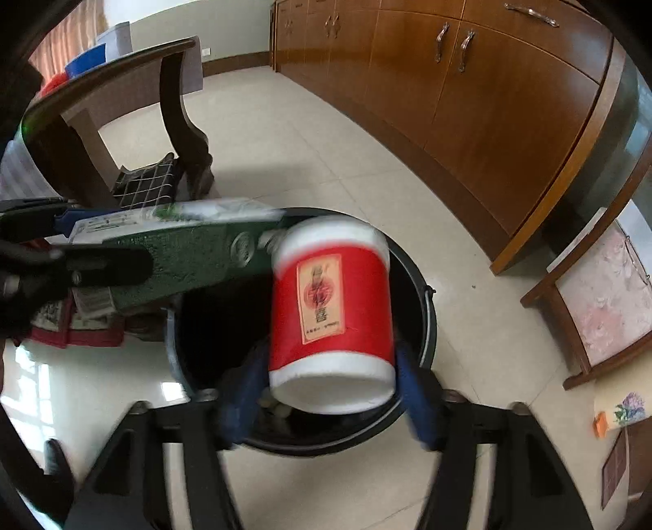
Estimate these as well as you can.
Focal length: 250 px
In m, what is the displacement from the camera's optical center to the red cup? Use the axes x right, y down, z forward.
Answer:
(0.001, 0.026, 0.085)
